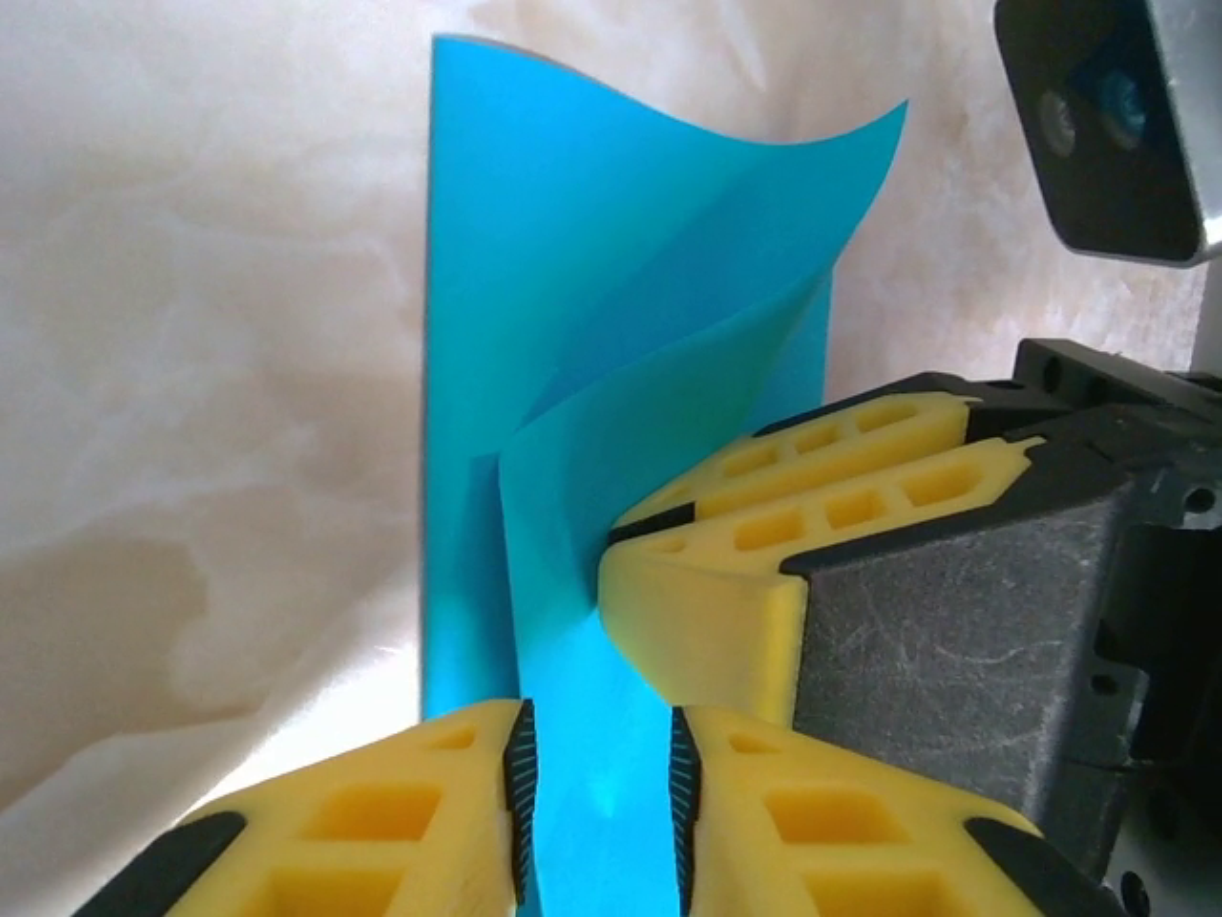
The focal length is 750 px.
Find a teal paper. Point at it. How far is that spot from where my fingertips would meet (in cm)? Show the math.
Where the fingertips would meet: at (604, 739), depth ≈ 9.4 cm
Teal paper: at (631, 258), depth ≈ 12.6 cm
Ahead = object depth - fingertip depth = 12.6 - 9.4 = 3.2 cm
Right of the fingertips ≈ 0.5 cm
Down from the fingertips ≈ -6.9 cm
Straight-line distance = sqrt(ahead^2 + right^2 + down^2) = sqrt(3.2^2 + 0.5^2 + (-6.9)^2) = 7.6 cm
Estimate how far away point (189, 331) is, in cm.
8.5
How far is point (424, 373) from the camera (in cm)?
10.5
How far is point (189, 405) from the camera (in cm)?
8.6
